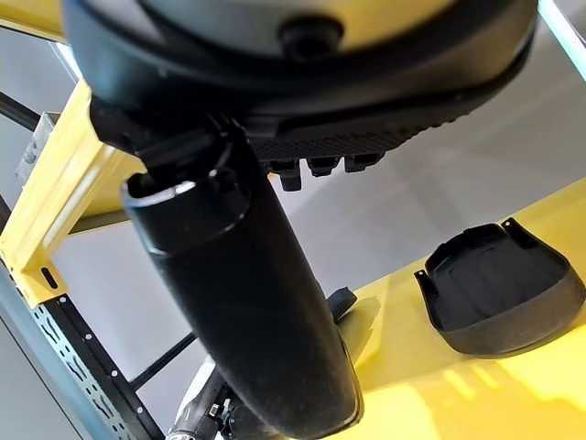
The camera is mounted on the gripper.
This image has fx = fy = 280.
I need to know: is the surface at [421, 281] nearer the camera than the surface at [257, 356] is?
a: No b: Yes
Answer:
a
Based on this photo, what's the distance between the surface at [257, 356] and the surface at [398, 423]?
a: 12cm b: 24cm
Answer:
b
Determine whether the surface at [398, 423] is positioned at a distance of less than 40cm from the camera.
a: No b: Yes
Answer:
b
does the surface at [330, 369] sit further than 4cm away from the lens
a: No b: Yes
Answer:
b
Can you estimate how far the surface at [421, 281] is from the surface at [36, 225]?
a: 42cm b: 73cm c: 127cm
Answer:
a
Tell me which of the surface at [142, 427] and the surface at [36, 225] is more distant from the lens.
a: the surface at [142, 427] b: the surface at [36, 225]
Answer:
a
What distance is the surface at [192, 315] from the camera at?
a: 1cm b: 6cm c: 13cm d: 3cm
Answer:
b
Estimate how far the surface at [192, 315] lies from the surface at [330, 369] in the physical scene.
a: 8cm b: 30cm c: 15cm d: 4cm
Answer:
d
